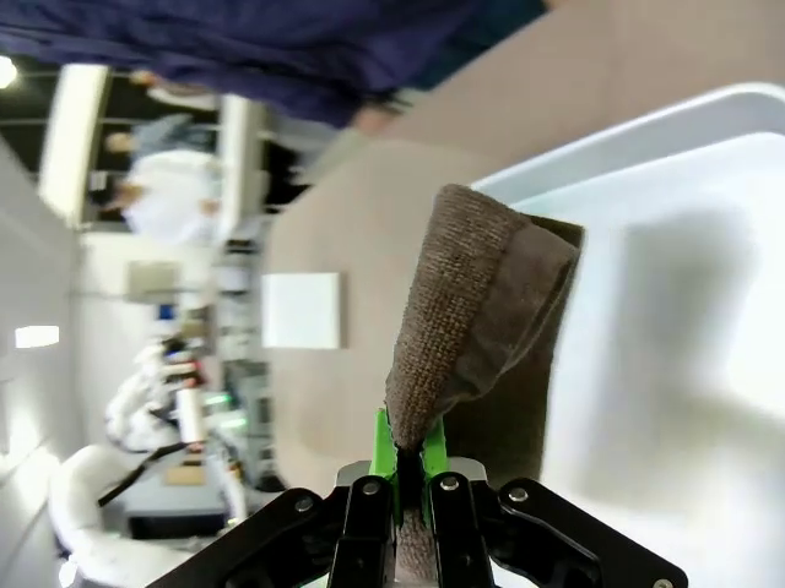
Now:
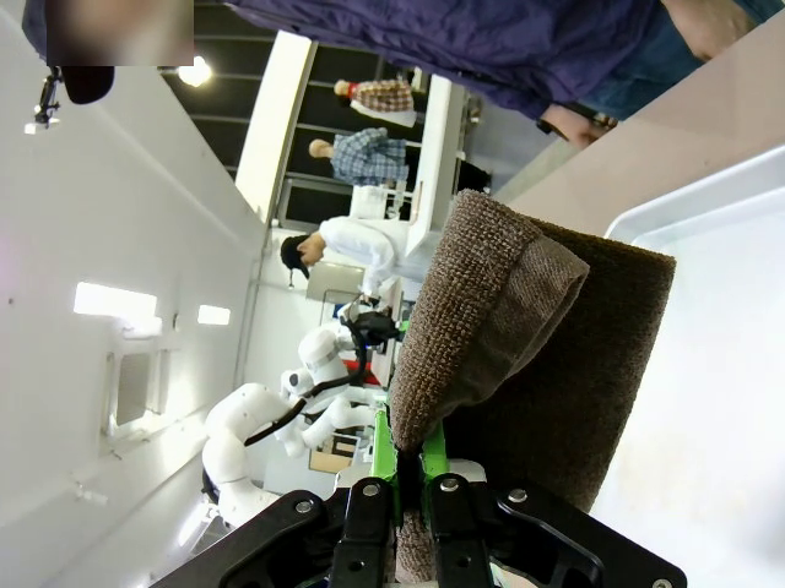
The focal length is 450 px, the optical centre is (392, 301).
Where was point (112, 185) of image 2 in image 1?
out of view
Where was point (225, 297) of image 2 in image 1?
[44, 314]
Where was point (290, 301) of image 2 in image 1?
[110, 309]
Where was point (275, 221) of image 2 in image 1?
[84, 224]
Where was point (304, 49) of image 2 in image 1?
hidden
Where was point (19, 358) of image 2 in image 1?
out of view
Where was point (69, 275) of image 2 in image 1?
out of view
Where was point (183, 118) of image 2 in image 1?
out of view
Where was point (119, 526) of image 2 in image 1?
[3, 587]
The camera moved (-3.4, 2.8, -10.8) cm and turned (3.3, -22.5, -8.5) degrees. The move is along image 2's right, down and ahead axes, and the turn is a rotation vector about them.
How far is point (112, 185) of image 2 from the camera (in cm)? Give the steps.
Match in image 1: out of view, so can't triangulate
Depth by eye: about 215.9 cm
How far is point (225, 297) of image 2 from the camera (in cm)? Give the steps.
Match in image 1: (44, 314)
Lens distortion: too large to triangulate
Depth by eye: about 465.3 cm
